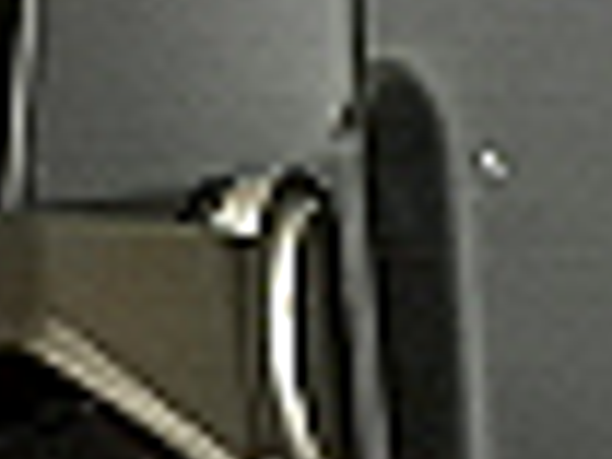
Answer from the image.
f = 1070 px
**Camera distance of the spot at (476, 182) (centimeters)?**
~40.0 cm

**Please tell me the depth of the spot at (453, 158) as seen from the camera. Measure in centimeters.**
~40.6 cm

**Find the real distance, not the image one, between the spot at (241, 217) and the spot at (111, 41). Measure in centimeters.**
~21.0 cm

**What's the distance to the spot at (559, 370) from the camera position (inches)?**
~14.7 in

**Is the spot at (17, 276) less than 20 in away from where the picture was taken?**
Yep

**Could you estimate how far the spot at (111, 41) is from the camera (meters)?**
~0.524 m

